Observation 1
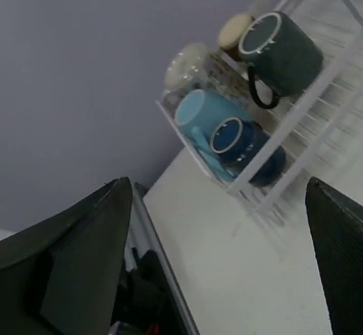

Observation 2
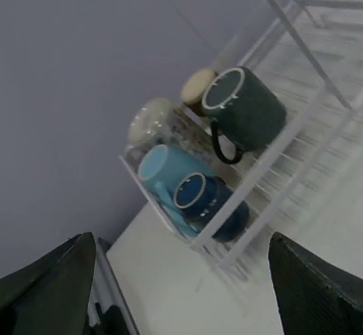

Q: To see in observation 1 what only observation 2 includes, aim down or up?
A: Up
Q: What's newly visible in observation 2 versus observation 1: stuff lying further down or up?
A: Up
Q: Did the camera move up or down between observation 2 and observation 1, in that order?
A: Down
